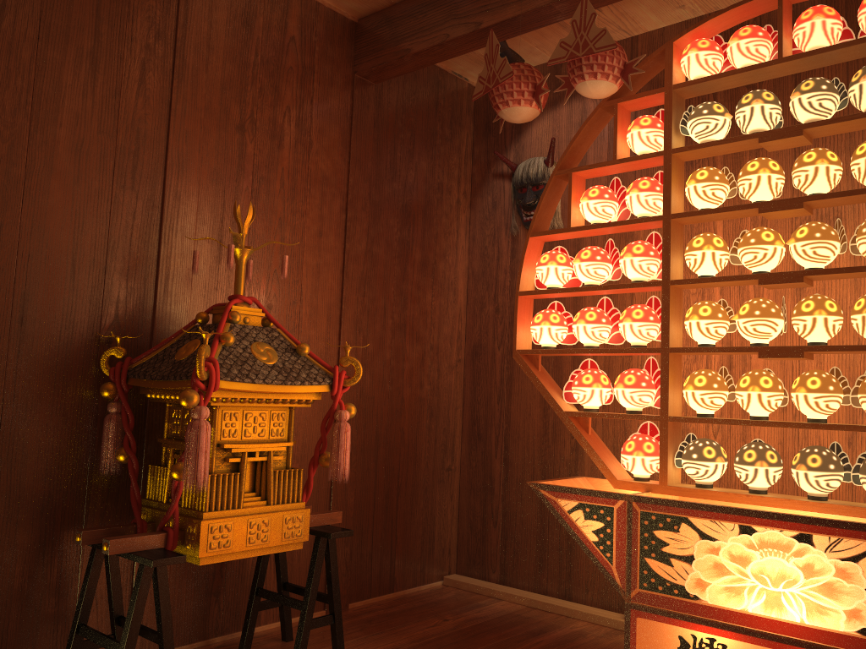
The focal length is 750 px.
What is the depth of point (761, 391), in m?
2.20
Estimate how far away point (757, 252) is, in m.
2.23
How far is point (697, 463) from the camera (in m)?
2.28
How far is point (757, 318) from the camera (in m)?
2.23
